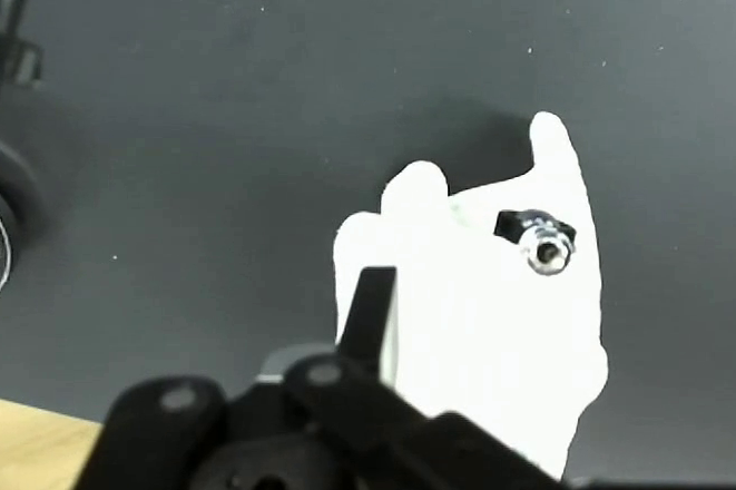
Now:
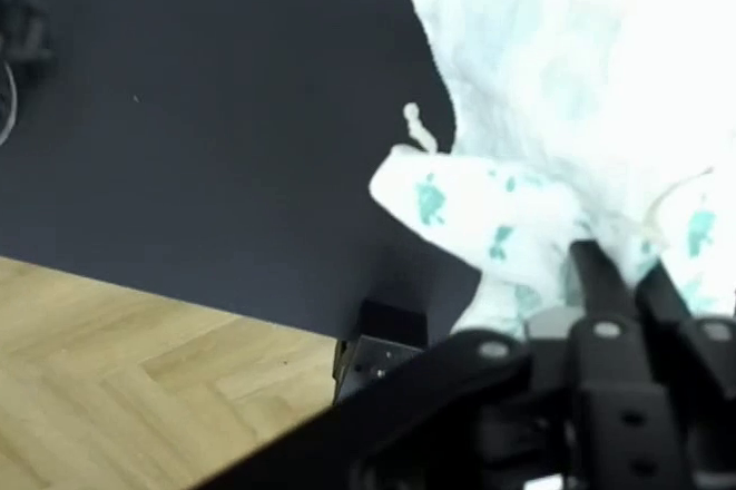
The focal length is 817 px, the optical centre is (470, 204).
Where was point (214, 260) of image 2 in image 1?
hidden
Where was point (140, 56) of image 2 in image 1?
[122, 221]
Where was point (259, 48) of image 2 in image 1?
[228, 216]
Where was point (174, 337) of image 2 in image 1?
hidden
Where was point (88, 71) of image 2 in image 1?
[75, 234]
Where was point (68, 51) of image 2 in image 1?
[58, 217]
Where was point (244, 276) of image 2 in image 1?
hidden
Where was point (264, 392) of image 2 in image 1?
out of view
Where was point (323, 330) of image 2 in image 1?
hidden
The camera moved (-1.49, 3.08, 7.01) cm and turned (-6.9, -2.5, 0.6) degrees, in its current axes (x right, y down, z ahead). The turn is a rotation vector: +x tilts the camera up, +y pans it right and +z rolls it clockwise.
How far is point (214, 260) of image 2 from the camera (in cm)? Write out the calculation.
Match in image 1: hidden, so can't triangulate
Depth ≈ 50.4 cm
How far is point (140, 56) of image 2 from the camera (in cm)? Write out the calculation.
Match in image 1: (122, 221)
Lens distortion: small
Without the rotation = (122, 221) rotated by (6.9, 2.5, -0.6) degrees = (162, 126)
Shift in y = 126 − 56 = 70 px
Pixels from centre = 126 − 204 = -78 px
Depth = (focal length × move down − pixels from centre × move ahead) / shift = (817 × 3.08 − (-78) × 7.01) / 70 = (2516.36 − (-546.78)) / 70 = 3063.14 / 70 = 43.8 cm
